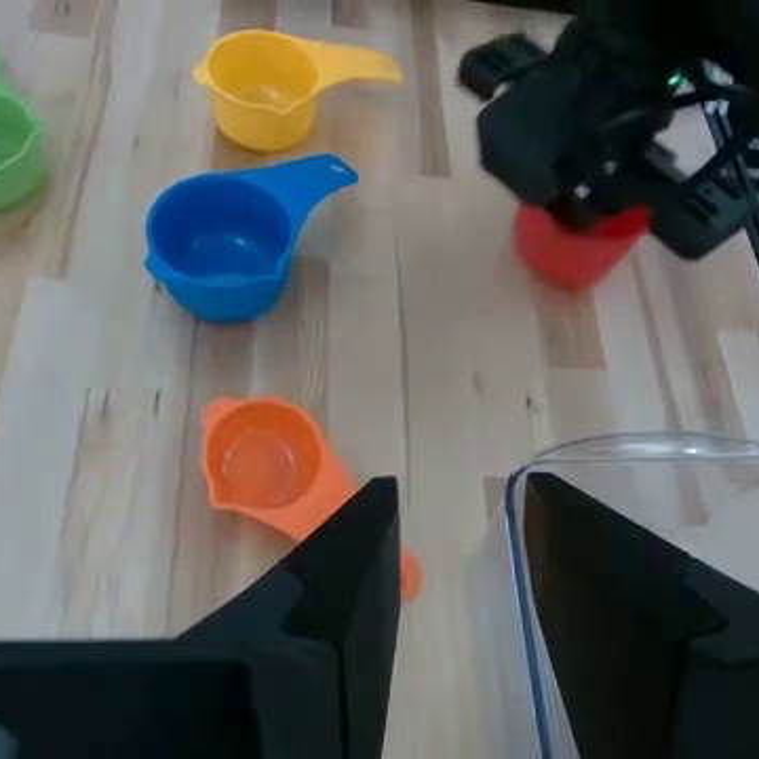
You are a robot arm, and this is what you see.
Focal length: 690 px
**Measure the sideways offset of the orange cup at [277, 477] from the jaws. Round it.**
3 in left

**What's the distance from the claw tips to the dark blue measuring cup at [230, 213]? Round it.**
14 in

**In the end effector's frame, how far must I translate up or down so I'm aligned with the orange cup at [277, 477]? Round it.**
4 in down

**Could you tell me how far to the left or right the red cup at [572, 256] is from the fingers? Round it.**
4 in right

